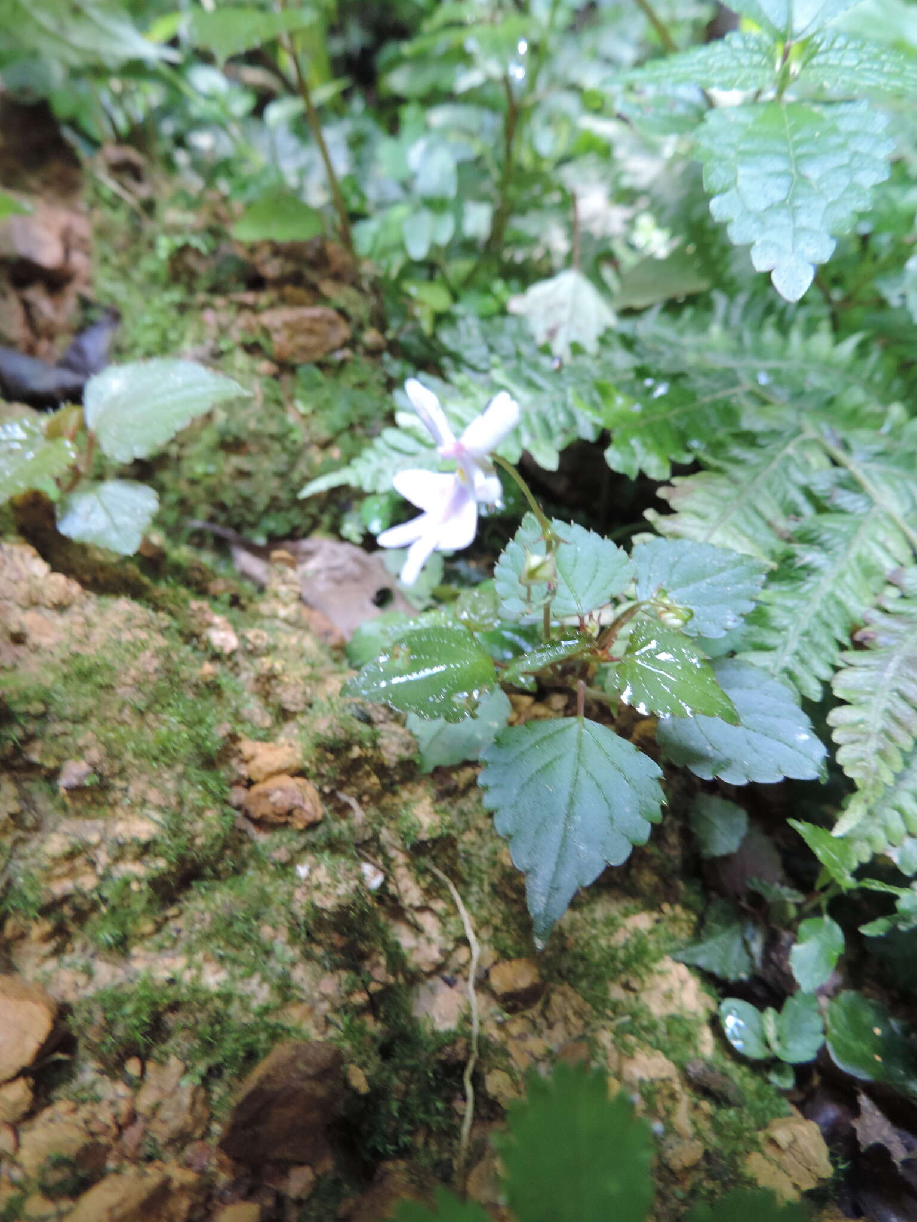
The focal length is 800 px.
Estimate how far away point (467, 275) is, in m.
0.30
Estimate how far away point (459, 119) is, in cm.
31.1
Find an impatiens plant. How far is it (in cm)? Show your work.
Pixel: (583, 659)
Edges: (397, 488), (774, 781)
Apparent size = sqrt((774 - 397)^2 + (781 - 488)^2) = 477 px
True size ≈ 10.4 cm
Depth = focal length * true size / apparent size = 800 * 10.4 / 477 = 17.4 cm
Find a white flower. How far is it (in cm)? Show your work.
Pixel: (445, 488)
Edges: (409, 583), (504, 390)
Apparent size = sqrt((504 - 409)^2 + (583 - 390)^2) = 215 px
True size ≈ 4.5 cm
Depth = focal length * true size / apparent size = 800 * 4.5 / 215 = 16.7 cm
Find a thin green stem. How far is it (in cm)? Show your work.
Pixel: (322, 144)
Edges: (283, 0), (353, 259)
Apparent size = sqrt((353 - 283)^2 + (259 - 0)^2) = 268 px
True size ≈ 9.1 cm
Depth = focal length * true size / apparent size = 800 * 9.1 / 268 = 27.2 cm
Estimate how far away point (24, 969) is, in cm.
15.6
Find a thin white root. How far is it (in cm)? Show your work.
Pixel: (473, 1031)
Edges: (451, 880), (464, 1193)
Apparent size = sqrt((464 - 451)^2 + (1193 - 880)^2) = 313 px
True size ≈ 6.3 cm
Depth = focal length * true size / apparent size = 800 * 6.3 / 313 = 16.1 cm
